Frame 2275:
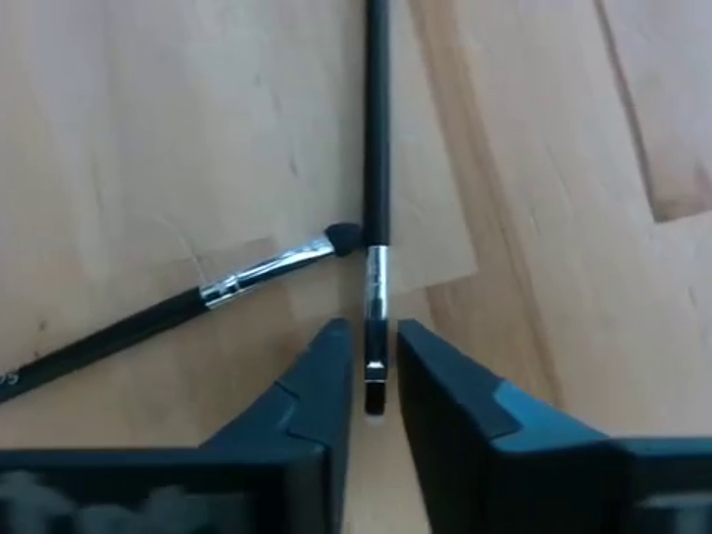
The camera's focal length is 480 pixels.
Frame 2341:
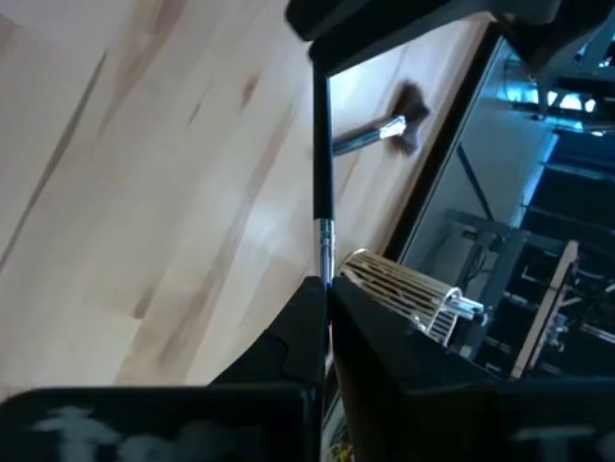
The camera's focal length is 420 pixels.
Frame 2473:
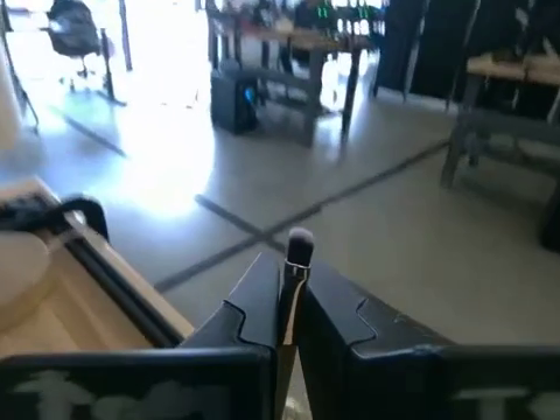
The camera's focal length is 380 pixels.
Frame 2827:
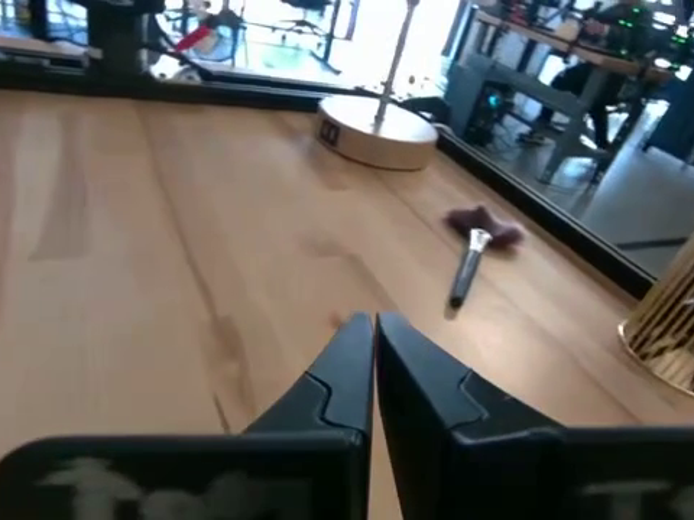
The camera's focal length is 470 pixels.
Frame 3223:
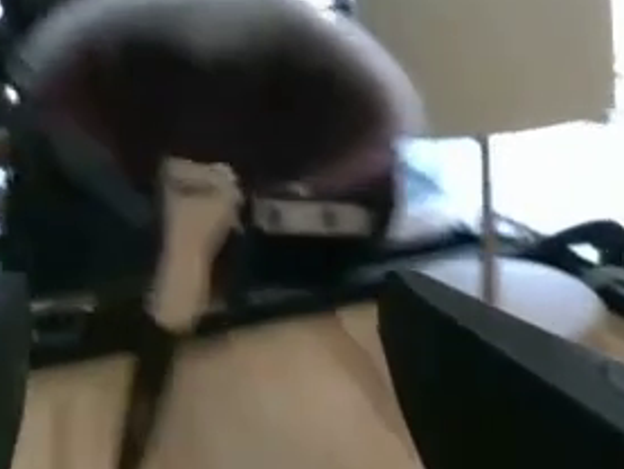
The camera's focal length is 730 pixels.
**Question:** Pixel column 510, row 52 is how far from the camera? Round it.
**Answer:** 44 centimeters

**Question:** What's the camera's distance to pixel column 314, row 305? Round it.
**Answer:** 63 centimeters

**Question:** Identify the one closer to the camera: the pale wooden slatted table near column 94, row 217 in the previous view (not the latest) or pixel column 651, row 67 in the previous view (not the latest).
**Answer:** the pale wooden slatted table near column 94, row 217 in the previous view (not the latest)

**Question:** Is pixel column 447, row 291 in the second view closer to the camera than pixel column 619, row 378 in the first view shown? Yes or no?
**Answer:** no

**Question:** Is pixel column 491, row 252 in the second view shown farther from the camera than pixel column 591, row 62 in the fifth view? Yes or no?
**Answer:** yes

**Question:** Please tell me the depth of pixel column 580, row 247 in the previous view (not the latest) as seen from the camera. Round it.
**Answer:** 44 centimeters

